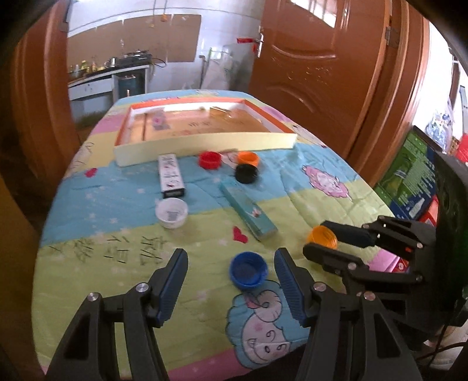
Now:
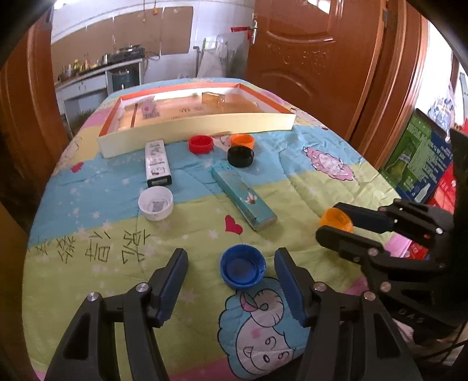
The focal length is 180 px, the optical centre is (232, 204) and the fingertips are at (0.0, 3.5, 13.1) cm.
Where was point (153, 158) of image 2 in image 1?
[166, 171]
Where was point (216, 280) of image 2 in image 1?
[226, 281]
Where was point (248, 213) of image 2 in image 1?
[253, 225]
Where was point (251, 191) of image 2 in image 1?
[255, 206]
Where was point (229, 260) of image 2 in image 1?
[236, 264]
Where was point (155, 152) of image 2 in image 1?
[168, 165]
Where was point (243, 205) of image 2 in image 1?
[248, 217]
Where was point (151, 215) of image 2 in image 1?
[167, 223]
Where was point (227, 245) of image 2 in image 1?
[235, 252]
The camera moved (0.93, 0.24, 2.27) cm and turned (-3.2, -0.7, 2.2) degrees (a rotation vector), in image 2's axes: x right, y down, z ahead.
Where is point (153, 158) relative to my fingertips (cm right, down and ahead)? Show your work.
Same point in image 1: (166, 171)
Lens distortion: too large to triangulate
Depth ≈ 17.9 cm
Right of the camera ≈ -8.7 cm
Down from the camera ≈ -5.1 cm
Offset = (right, down, depth) − fingertips = (-8.7, -5.1, 17.9) − (0.0, 3.5, 13.1) = (-8.7, -8.6, 4.8) cm
Between the fingers? no
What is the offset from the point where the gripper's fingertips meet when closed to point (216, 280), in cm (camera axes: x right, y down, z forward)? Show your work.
Same point in image 1: (226, 281)
Lens distortion: small
With the camera's turn undone = (226, 281) rotated by (3.2, 0.7, -2.2) degrees = (231, 269)
Disparity in x = 231 − 216 = 15 px
Pixels from centre = 231 − 232 = -1 px
Depth = (focal length × move right − pixels from centre × move ahead) ÷ disparity = (180 × 0.93 − (-1) × 2.27) ÷ 15 = (167.4 − (-2.27)) ÷ 15 = 169.67 ÷ 15 = 11.3 cm
Right of the camera ≈ -1.0 cm
Down from the camera ≈ 5.1 cm
Offset = (right, down, depth) − fingertips = (-1.0, 5.1, 11.3) − (0.0, 3.5, 13.1) = (-1.0, 1.6, -1.8) cm
Between the fingers? maybe
